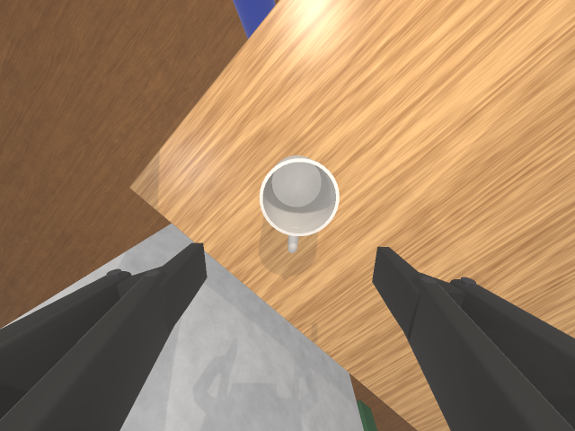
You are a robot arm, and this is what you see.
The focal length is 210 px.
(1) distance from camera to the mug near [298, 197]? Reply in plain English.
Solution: Roughly 29 cm from the viewpoint.
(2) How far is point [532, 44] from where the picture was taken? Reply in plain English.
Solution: I'd say 24 cm.
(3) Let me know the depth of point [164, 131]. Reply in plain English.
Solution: I'd say 115 cm.
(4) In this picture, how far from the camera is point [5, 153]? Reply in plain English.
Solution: It's roughly 120 cm from the lens.
